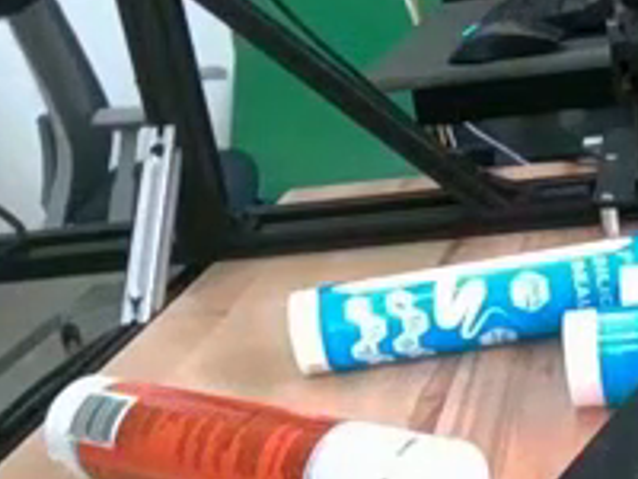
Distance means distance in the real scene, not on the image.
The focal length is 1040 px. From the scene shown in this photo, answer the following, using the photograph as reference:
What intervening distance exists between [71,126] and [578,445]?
2.595 meters

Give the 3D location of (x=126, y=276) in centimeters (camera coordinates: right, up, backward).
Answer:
(-13.2, -2.6, -80.5)

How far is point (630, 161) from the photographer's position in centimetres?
76.2

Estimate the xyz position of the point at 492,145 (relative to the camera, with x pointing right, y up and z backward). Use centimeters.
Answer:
(17.6, 9.6, -104.5)

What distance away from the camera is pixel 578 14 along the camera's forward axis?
1113mm

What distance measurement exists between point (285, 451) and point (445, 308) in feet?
0.526

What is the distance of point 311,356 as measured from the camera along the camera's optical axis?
0.580 metres

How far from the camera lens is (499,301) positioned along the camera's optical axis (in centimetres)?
54.9

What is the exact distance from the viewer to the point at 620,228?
700 millimetres

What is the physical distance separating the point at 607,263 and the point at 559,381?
68 millimetres

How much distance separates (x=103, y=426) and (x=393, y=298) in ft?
0.511

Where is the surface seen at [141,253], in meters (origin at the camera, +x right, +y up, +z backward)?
(-0.115, -0.010, -0.763)

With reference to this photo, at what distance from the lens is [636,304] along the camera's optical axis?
0.477m

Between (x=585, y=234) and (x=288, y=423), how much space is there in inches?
13.81

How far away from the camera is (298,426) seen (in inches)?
17.15

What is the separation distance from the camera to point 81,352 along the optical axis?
2.263 ft

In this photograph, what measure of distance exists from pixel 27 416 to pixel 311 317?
166 mm

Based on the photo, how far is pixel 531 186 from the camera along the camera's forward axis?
0.787 metres

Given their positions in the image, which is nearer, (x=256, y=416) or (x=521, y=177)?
(x=256, y=416)
